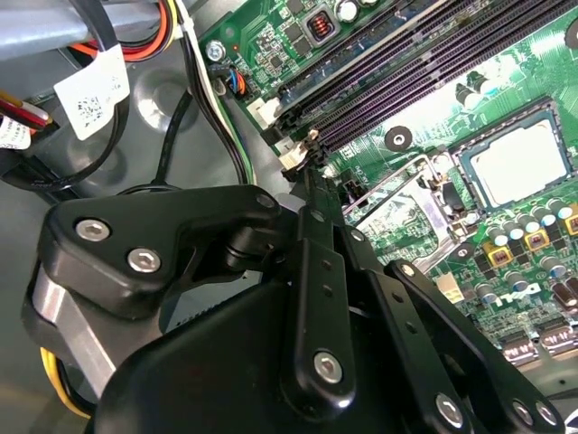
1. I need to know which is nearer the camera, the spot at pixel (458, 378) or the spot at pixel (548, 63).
It's the spot at pixel (458, 378).
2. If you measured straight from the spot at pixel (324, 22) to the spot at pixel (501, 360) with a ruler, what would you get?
The distance is about 12.2 centimetres.
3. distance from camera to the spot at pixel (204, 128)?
17.2 centimetres.
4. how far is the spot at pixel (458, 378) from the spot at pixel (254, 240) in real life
About 6.6 centimetres apart.
